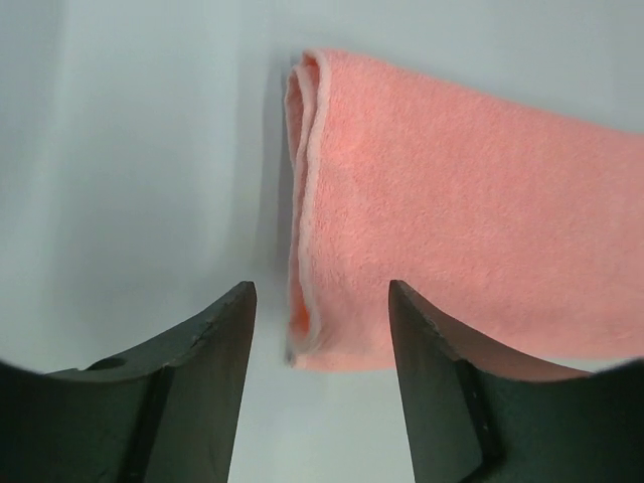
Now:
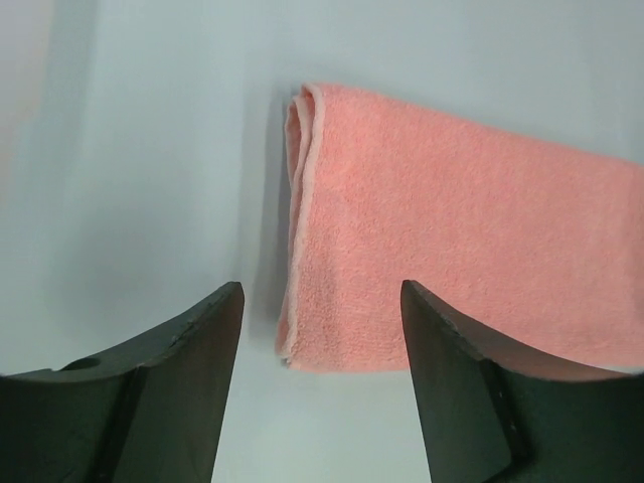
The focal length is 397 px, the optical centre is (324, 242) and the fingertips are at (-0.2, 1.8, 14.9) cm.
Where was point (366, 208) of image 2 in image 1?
[375, 189]
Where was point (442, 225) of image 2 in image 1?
[457, 208]
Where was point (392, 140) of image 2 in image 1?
[404, 114]
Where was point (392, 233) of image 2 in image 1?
[405, 218]
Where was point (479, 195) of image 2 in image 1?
[496, 175]
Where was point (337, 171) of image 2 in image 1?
[345, 147]
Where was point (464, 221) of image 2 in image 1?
[481, 204]
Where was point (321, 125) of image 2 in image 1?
[327, 93]
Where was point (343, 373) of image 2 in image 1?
[356, 369]
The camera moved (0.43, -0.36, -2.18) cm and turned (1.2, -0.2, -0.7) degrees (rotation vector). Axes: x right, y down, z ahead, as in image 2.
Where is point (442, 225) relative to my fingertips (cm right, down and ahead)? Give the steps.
Same point in image 1: (457, 208)
Lens distortion: small
Corrected for the turn = (457, 208) rotated by (-1.2, 0.2, 0.7) degrees = (459, 218)
Parallax in x = 459 - 442 = 17 px
Pixels from centre = 459 - 324 = 135 px
Depth = (focal length · move right - pixels from centre · move ahead) / parallax = (397 · 0.43 - 135 · (-2.18)) / 17 = (170.71 - (-294.3)) / 17 = 465.01 / 17 = 27.4 cm
Right of the camera = (x - centre x) · depth / focal length = (442 - 324) · 27.4 / 397 = 8.1 cm
Down from the camera = (y - centre y) · depth / focal length = (225 - 242) · 27.4 / 397 = -1.2 cm
Offset = (right, down, depth) - fingertips = (8.1, -1.2, 27.4) - (-0.2, 1.8, 14.9) = (8.3, -3.0, 12.5) cm
If I closed now, would that point be between the fingertips? no
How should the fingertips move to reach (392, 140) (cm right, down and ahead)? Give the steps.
Same point in image 1: (404, 114)
Lens distortion: small
Corrected for the turn = (404, 114) rotated by (-1.2, 0.2, 0.7) degrees = (406, 124)
Parallax in y = 124 - 140 = -16 px
Pixels from centre = 124 - 242 = -118 px
Depth = (focal length · move down - pixels from centre · move ahead) / parallax = (397 · (-0.36) - (-118) · (-2.18)) / (-16) = (-142.92 - 257.24) / (-16) = -400.16 / (-16) = 25.0 cm
Right of the camera = (x - centre x) · depth / focal length = (392 - 324) · 25.0 / 397 = 4.3 cm
Down from the camera = (y - centre y) · depth / focal length = (140 - 242) · 25.0 / 397 = -6.4 cm
Offset = (right, down, depth) - fingertips = (4.3, -6.4, 25.0) - (-0.2, 1.8, 14.9) = (4.5, -8.2, 10.1) cm
If I closed now, would that point be between the fingertips? no
